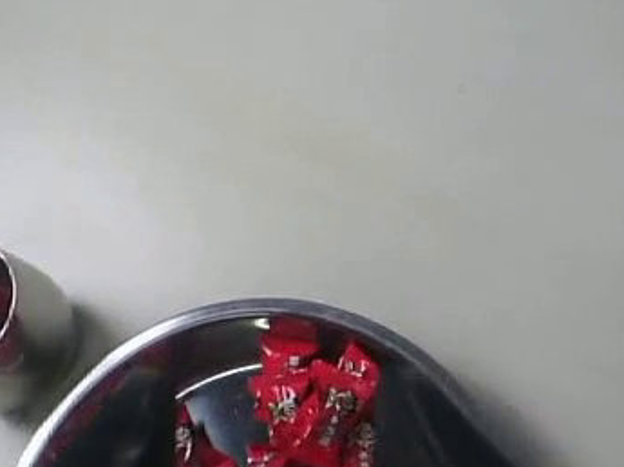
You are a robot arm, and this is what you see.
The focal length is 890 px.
(1) Tell me the sideways distance I'd have to cover to line up with the steel bowl at pixel (232, 315). (Unit: centimetres)
Solution: Left 1.9 cm.
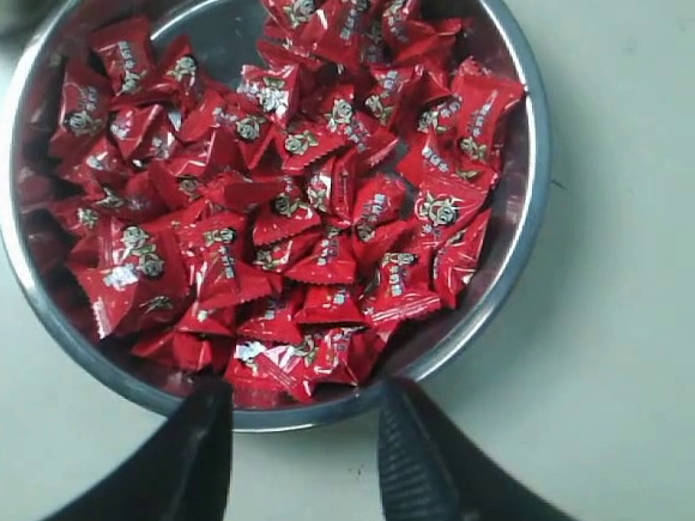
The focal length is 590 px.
(2) Tell me the sideways distance I'd have to cover to line up with the wide steel bowl at pixel (526, 180). (Unit: centimetres)
Solution: Right 9.0 cm.
